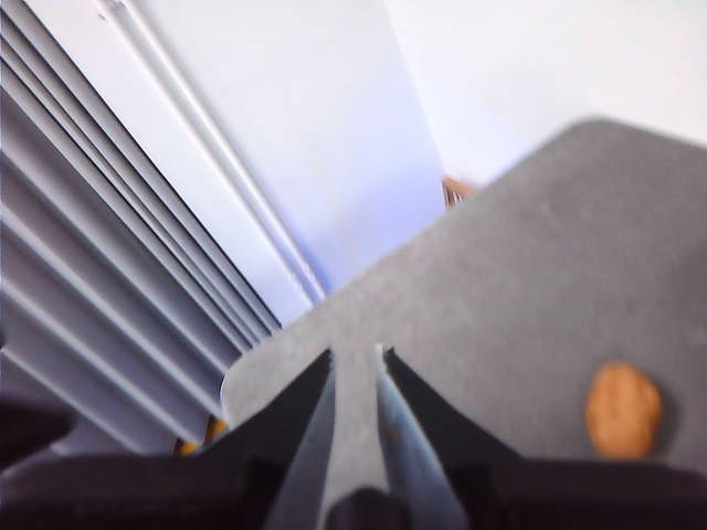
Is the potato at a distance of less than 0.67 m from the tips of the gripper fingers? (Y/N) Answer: Y
